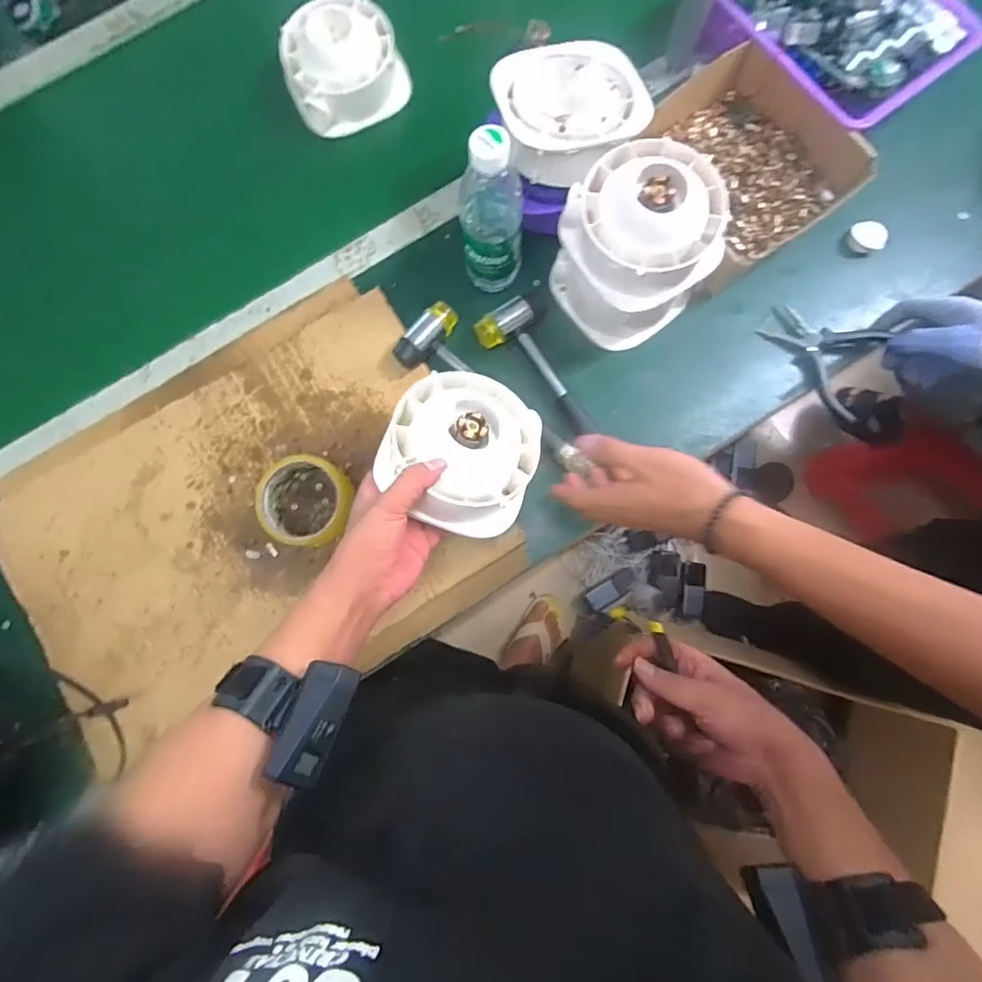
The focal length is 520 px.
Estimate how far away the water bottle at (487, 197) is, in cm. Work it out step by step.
Endpoints: (490, 123), (490, 293)
Real size ≈ 16.9 cm
Apparent size = 293 − 123 = 170 px
Depth = focal length × real size ÷ apparent size = 520 × 16.9 ÷ 170 = 51.7 cm
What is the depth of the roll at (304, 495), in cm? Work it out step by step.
Endpoints: (254, 501), (352, 501)
Real size ≈ 10.3 cm
Apparent size = 352 − 254 = 98 px
Depth = focal length × real size ÷ apparent size = 520 × 10.3 ÷ 98 = 54.7 cm
